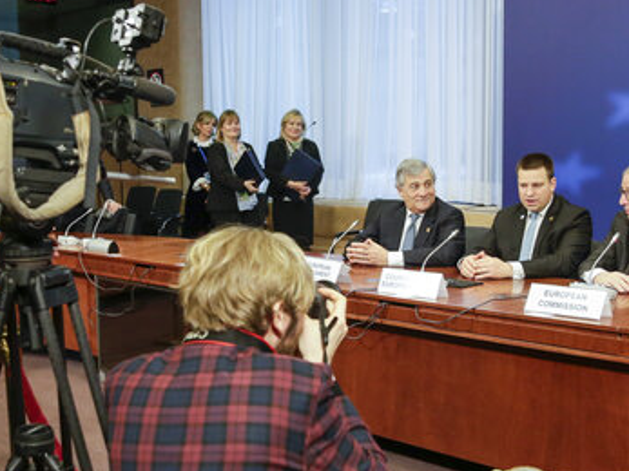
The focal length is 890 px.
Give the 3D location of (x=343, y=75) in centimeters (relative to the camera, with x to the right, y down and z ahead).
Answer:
(21, -117, 662)

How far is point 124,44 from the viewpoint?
161 cm

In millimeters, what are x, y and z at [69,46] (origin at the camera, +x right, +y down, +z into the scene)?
(-441, -339, 1599)

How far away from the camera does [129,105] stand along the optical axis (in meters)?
8.17

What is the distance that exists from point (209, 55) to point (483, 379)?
5.41 metres

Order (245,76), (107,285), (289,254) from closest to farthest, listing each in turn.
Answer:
(289,254)
(107,285)
(245,76)

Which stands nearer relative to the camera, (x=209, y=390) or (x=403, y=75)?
(x=209, y=390)

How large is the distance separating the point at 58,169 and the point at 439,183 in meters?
4.72

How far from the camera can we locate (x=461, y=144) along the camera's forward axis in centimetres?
591

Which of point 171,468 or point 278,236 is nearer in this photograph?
point 171,468

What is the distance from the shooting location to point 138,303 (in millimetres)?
4514

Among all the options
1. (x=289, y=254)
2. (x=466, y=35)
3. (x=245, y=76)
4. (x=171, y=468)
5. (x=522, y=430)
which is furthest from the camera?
(x=245, y=76)

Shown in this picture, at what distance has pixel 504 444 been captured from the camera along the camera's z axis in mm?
2977

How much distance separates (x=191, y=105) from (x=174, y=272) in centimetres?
403

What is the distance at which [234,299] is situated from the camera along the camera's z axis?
3.82ft

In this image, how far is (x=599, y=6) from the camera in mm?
4892

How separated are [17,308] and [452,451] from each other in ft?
6.55

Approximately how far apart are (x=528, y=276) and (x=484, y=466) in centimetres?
87

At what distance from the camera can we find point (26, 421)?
1.66 metres

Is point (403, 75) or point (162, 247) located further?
point (403, 75)

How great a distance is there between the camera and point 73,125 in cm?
148

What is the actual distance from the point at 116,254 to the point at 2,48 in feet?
9.82

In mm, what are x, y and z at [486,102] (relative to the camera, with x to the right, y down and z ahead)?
(1084, -836, 5767)
